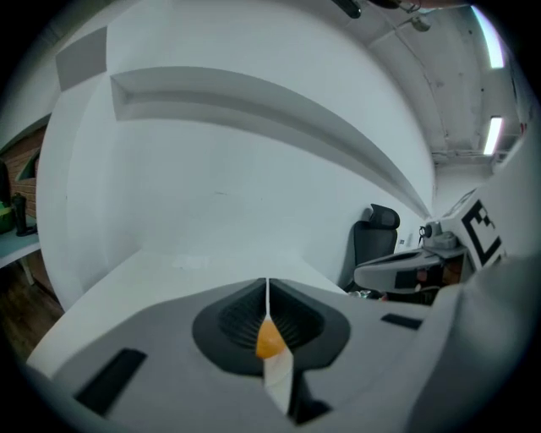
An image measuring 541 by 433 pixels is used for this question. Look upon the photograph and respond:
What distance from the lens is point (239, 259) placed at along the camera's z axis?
546 millimetres

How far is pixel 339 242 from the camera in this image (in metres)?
0.77

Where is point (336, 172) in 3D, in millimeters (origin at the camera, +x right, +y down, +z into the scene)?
(389, -256, 681)

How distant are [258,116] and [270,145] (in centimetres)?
14.9

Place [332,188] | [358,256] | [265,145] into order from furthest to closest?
[358,256] > [332,188] > [265,145]

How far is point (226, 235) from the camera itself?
0.53 m

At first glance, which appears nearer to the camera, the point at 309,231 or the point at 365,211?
the point at 309,231

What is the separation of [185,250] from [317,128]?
34.90 inches

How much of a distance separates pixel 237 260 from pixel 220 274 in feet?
0.40

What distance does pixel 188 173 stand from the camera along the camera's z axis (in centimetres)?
44.2

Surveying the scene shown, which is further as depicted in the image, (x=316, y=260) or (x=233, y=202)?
(x=316, y=260)

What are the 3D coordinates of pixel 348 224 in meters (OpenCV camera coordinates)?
(0.523, 0.055, 0.779)

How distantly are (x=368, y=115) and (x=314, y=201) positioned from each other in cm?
63.1

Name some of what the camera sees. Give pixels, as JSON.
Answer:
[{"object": "food", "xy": [268, 338]}]

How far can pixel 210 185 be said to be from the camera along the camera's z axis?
47.9 centimetres

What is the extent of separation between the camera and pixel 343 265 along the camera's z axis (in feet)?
2.73

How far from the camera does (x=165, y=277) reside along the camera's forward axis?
0.31m

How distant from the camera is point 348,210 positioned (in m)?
0.76
